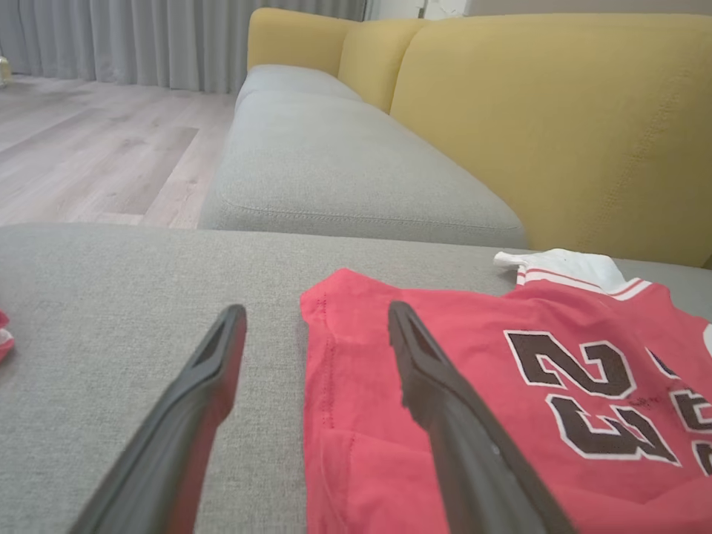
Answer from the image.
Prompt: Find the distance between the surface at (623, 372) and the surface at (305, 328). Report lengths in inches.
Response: The real-world distance between the surface at (623, 372) and the surface at (305, 328) is approximately 8.4 in.

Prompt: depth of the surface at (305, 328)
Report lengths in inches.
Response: Relative to the camera, the surface at (305, 328) sits at a depth of 9.9 in.

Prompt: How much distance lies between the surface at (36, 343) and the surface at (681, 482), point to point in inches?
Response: The surface at (681, 482) lies at a distance from the surface at (36, 343) of about 14.8 in.

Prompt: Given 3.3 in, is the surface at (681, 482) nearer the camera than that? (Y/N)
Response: N

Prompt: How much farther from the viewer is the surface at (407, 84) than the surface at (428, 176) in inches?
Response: The depth offset of the surface at (407, 84) relative to the surface at (428, 176) is 26.8 in.

